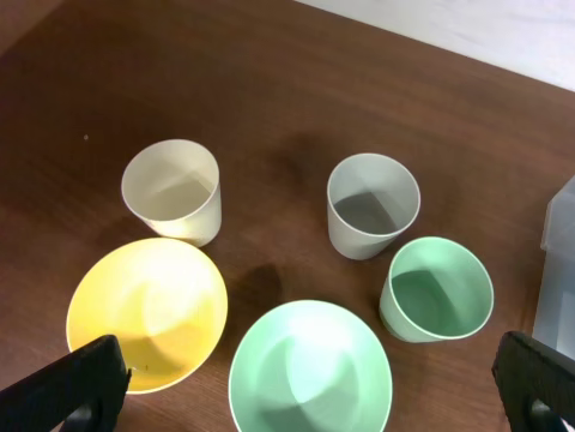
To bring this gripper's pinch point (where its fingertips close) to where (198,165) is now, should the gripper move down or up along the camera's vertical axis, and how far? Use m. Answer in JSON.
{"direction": "up", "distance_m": 0.079}

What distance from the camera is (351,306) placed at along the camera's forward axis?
357 mm

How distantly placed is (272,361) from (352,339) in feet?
0.234

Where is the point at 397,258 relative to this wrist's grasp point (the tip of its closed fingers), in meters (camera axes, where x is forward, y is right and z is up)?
(0.198, 0.079, 0.001)

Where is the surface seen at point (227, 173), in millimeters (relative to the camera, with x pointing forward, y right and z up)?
(425, -64, 46)

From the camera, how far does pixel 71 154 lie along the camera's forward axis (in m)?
0.438

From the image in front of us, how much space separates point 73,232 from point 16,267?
0.056m

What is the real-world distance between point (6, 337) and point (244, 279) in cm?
20.8

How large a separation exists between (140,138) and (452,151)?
1.164 ft

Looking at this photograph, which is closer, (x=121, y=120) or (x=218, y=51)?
(x=121, y=120)

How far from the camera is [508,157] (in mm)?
434

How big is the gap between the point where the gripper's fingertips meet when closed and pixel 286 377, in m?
0.254

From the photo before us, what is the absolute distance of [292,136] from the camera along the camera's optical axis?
1.472ft

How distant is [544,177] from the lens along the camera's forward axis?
1.383 feet

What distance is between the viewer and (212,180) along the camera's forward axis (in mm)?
349

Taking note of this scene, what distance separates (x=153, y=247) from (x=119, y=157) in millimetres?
149

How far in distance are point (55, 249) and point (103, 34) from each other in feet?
1.005

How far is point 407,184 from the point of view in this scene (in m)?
0.326

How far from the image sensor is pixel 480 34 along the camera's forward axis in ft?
1.579

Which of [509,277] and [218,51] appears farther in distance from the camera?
[218,51]

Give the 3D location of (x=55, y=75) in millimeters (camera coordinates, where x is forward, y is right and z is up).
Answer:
(493, -282, 172)

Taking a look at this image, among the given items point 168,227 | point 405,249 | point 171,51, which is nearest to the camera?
point 405,249

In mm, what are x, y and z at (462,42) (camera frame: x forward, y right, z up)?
(500, 234, 231)

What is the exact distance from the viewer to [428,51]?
51.6cm

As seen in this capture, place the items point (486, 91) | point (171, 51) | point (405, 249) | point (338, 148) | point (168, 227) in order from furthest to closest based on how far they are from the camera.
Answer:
point (171, 51), point (486, 91), point (338, 148), point (168, 227), point (405, 249)

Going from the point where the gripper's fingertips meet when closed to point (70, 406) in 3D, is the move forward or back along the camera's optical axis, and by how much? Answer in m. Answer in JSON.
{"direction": "back", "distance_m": 0.018}

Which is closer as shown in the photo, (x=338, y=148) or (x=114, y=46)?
(x=338, y=148)
